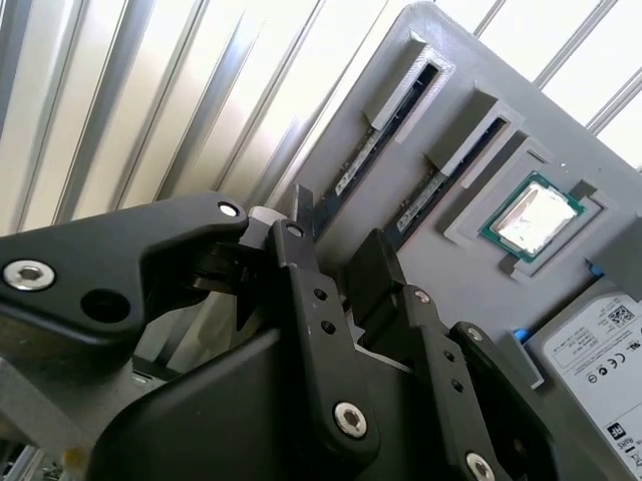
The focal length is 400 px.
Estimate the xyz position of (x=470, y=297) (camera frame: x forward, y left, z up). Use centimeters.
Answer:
(22.8, -8.7, -3.3)

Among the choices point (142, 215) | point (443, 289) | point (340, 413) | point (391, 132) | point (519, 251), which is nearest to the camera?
point (340, 413)

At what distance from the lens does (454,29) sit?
160 millimetres

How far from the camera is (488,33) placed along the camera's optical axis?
0.545ft

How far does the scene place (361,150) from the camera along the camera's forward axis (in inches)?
6.89

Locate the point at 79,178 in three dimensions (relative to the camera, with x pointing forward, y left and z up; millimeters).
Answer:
(194, 118, 30)

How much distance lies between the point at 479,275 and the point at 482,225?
38 mm

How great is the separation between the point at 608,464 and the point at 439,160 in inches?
6.17

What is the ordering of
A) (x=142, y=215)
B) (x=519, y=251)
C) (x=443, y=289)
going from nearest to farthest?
(x=142, y=215) → (x=519, y=251) → (x=443, y=289)

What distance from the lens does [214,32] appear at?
16.4 centimetres

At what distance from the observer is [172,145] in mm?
186

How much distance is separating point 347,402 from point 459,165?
0.131 m

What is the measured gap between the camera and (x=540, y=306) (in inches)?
9.15

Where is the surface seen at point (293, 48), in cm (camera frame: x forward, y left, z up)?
(16.7, 1.1, 8.1)

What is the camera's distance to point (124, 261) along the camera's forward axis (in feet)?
0.233

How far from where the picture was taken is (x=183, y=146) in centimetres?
18.7

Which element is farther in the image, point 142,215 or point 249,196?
point 249,196

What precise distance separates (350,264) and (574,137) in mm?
124

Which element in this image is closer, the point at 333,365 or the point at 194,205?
the point at 333,365

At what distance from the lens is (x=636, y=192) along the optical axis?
0.649 feet

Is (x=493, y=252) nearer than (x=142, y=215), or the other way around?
(x=142, y=215)

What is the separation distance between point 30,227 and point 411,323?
20.5cm
